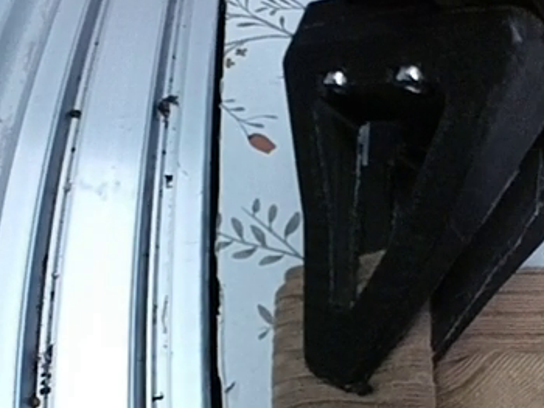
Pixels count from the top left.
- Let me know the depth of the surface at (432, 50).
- 9.3 centimeters.
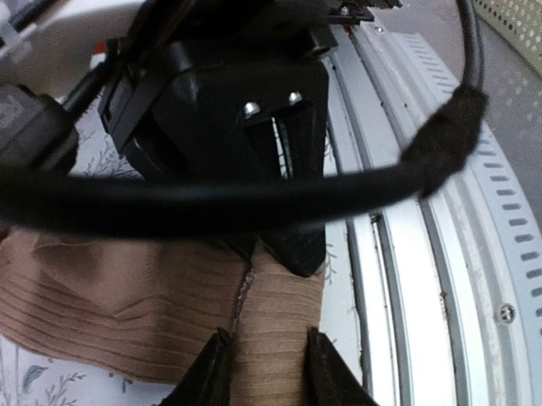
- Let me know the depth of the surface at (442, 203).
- 14.2 centimeters.
